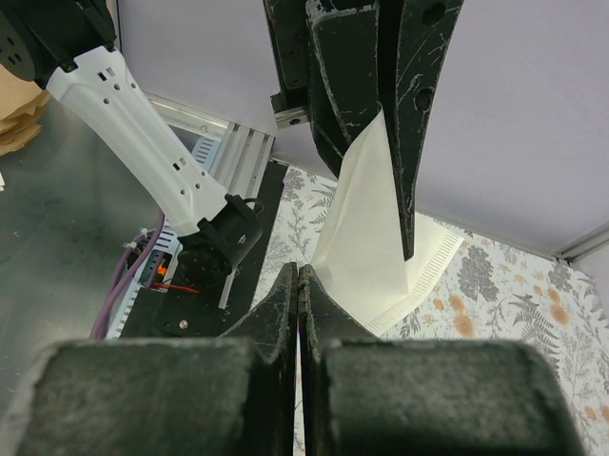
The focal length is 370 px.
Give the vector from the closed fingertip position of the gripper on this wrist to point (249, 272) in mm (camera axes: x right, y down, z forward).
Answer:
(-78, 47, 413)

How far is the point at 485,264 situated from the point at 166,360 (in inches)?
30.92

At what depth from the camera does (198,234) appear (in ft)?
1.318

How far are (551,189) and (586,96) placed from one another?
0.677 ft

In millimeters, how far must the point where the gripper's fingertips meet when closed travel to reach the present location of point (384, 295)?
59

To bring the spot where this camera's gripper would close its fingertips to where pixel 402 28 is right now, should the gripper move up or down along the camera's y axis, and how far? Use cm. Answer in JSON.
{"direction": "up", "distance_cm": 8.3}

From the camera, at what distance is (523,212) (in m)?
0.783

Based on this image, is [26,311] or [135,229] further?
[135,229]

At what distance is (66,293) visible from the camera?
45.8 centimetres

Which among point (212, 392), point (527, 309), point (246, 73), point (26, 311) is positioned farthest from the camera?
point (527, 309)

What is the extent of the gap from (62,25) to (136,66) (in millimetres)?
352

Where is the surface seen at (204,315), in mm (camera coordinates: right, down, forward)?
(-131, 115, 494)

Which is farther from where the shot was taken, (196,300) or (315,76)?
(196,300)

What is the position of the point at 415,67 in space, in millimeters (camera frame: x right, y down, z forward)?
(40, -58, 133)

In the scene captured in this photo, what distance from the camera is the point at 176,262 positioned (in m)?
0.529

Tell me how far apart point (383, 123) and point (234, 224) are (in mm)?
301

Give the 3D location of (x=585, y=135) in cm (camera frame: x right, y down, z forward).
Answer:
(47.5, -15.8, 61.9)

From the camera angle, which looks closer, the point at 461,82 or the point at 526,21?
the point at 526,21

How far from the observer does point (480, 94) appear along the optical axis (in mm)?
591

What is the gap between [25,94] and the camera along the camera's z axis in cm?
52.4

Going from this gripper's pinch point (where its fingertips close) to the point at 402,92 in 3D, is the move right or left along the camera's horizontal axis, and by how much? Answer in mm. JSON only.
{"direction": "right", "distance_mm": 39}

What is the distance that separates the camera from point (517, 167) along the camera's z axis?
0.694 m

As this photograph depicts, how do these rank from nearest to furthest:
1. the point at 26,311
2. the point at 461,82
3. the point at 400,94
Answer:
the point at 400,94, the point at 26,311, the point at 461,82

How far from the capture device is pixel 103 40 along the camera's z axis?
34.4 cm

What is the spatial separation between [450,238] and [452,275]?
1.716ft

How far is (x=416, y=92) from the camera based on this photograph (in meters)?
0.140

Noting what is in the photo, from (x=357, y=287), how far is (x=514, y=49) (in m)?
0.533
